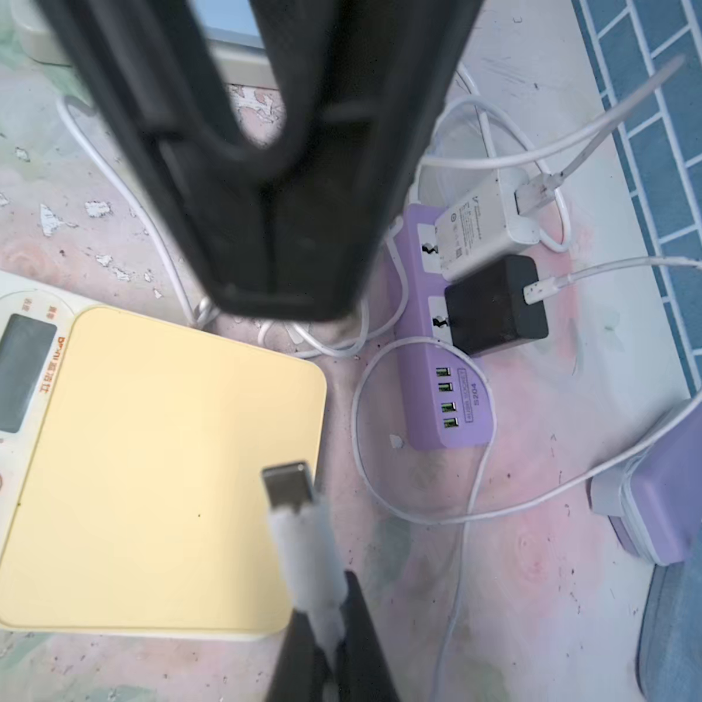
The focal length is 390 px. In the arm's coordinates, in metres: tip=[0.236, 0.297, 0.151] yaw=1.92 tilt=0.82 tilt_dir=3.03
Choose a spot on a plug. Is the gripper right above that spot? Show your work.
Plug: at (286, 483)
Where the gripper would land: (224, 530)
Error right in the picture ≈ -0.014 m, ignoring height (the point only appears right of the landing spot because of the viewpoint)
Error up in the picture ≈ 0.023 m
Picture right, in the arm's axes = (cos(yaw), sin(yaw)) = (cos(1.92), sin(1.92)) = (-0.342, 0.940)
Picture up, in the arm's axes = (-sin(yaw), cos(yaw)) = (-0.940, -0.342)
Move = error right × picture right + error up × picture up = -0.014 × (-0.342, 0.940) + 0.023 × (-0.940, -0.342) = (-0.017, -0.021) m
Target = tip + move = (0.236, 0.297) + (-0.017, -0.021) = (0.219, 0.276) m
Distance to move = √((-0.017)² + (-0.021)²) = 0.027 m
Lined up (within 0.02 m)? 0.027 ≥ 0.02, so no
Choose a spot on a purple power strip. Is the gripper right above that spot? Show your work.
Purple power strip: at (444, 389)
Where the gripper would land: (224, 530)
Error right in the picture ≈ 0.143 m
Error up in the picture ≈ 0.076 m
Picture right, in the arm's axes = (cos(yaw), sin(yaw)) = (cos(1.92), sin(1.92)) = (-0.342, 0.940)
Picture up, in the arm's axes = (-sin(yaw), cos(yaw)) = (-0.940, -0.342)
Move = error right × picture right + error up × picture up = 0.143 × (-0.342, 0.940) + 0.076 × (-0.940, -0.342) = (-0.120, 0.108) m
Target = tip + move = (0.236, 0.297) + (-0.120, 0.108) = (0.116, 0.405) m
Distance to move = √((-0.120)² + 0.108²) = 0.161 m
Lined up (within 0.02 m)? 0.161 ≥ 0.02, so no
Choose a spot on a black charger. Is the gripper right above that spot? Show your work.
Black charger: at (497, 305)
Where the gripper would land: (224, 530)
Error right in the picture ≈ 0.146 m
Error up in the picture ≈ 0.116 m
Picture right, in the arm's axes = (cos(yaw), sin(yaw)) = (cos(1.92), sin(1.92)) = (-0.342, 0.940)
Picture up, in the arm's axes = (-sin(yaw), cos(yaw)) = (-0.940, -0.342)
Move = error right × picture right + error up × picture up = 0.146 × (-0.342, 0.940) + 0.116 × (-0.940, -0.342) = (-0.159, 0.098) m
Target = tip + move = (0.236, 0.297) + (-0.159, 0.098) = (0.077, 0.395) m
Distance to move = √((-0.159)² + 0.098²) = 0.187 m
Lined up (within 0.02 m)? 0.187 ≥ 0.02, so no
